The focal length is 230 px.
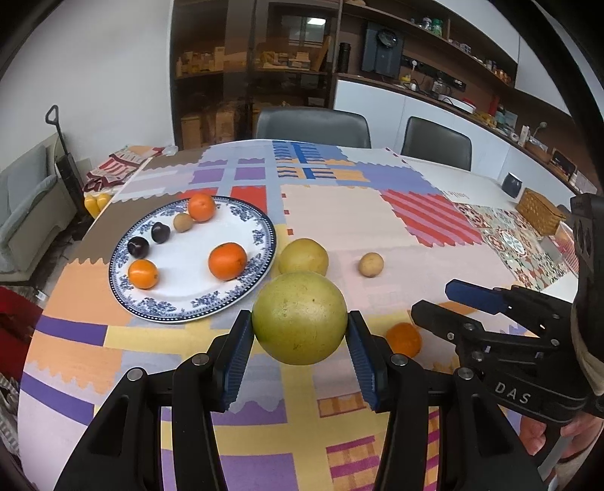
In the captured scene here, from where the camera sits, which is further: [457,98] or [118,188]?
[457,98]

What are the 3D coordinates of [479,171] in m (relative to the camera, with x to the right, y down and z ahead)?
(1.365, -0.648, 1.282)

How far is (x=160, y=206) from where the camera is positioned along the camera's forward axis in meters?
0.34

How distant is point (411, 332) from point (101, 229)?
1.500 ft

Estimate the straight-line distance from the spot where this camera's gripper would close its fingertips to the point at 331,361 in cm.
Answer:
8.1

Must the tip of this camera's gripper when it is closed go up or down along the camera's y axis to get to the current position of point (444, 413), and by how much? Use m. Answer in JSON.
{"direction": "down", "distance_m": 0.020}

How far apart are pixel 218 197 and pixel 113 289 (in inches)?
8.13

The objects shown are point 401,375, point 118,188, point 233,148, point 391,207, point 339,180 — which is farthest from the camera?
point 118,188

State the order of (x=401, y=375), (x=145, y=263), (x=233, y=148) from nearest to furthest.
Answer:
1. (x=401, y=375)
2. (x=145, y=263)
3. (x=233, y=148)

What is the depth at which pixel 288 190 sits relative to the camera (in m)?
0.39

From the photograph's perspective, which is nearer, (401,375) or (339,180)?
(401,375)

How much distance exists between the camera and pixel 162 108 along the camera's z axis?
1090 mm

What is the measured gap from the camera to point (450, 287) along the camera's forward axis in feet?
0.53

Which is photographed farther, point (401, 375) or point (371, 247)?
point (371, 247)

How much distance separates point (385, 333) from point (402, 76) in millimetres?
1726

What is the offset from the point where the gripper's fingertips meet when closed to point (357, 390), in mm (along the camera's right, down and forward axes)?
(48, 76, 35)

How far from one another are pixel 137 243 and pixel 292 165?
357 millimetres

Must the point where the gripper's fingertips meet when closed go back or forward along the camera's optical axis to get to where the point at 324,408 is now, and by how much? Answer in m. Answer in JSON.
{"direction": "forward", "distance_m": 0.023}

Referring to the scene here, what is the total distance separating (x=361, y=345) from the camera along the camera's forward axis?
3.33 inches

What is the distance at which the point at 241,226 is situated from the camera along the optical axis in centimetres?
29.9

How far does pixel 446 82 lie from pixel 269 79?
4.403 feet

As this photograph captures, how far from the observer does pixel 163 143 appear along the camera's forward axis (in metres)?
1.26

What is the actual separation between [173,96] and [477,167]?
2.02 metres

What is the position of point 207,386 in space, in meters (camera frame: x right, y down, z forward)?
(-0.031, 0.044, 0.066)

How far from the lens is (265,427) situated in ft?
0.46

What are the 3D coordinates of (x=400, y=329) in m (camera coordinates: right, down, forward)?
(0.089, 0.064, 0.184)

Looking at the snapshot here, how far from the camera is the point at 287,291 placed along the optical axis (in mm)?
99
